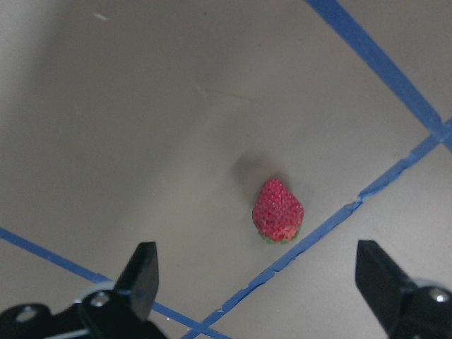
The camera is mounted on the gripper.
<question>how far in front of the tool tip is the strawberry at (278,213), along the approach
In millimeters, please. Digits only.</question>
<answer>37</answer>
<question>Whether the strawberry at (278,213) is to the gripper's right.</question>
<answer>yes</answer>
